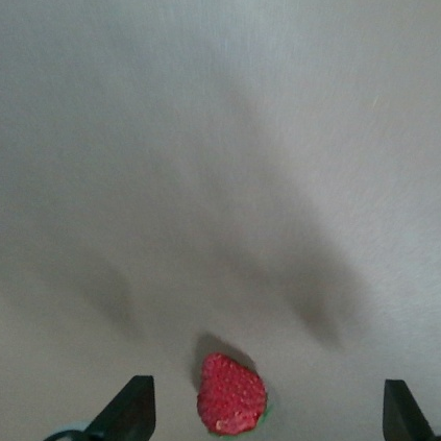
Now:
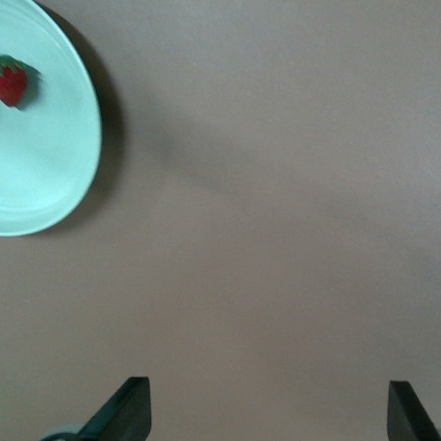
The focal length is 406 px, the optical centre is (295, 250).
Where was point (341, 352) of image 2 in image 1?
[96, 284]
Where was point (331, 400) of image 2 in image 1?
[42, 390]
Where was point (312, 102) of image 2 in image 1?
out of view
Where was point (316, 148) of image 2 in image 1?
out of view
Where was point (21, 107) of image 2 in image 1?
out of view
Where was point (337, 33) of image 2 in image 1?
out of view
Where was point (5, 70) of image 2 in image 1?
out of view
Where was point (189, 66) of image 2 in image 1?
out of view
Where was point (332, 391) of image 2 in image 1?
[50, 368]
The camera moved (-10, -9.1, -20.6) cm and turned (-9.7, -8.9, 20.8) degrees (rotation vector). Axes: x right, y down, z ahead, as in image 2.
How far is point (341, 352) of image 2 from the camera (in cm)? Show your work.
Match in image 1: (96, 284)
Lens distortion: small
Corrected for the turn = (96, 284) rotated by (9.7, 8.9, -20.8) degrees = (181, 269)
Shift in x = 181 − 341 = -160 px
Pixels from centre = 181 − 295 = -114 px
Depth = (focal length × move right − pixels from centre × move ahead) / shift = (406 × (-10) − (-114) × (-20.6)) / (-160) = (-4060 − 2348.4) / (-160) = -6408.4 / (-160) = 40.1 cm
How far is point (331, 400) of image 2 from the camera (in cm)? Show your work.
Match in image 1: (42, 390)
Lens distortion: small
Corrected for the turn = (42, 390) rotated by (9.7, 8.9, -20.8) degrees = (177, 371)
Shift in x = 177 − 331 = -154 px
Pixels from centre = 177 − 295 = -118 px
Depth = (focal length × move right − pixels from centre × move ahead) / shift = (406 × (-10) − (-118) × (-20.6)) / (-154) = (-4060 − 2430.8) / (-154) = -6490.8 / (-154) = 42.1 cm
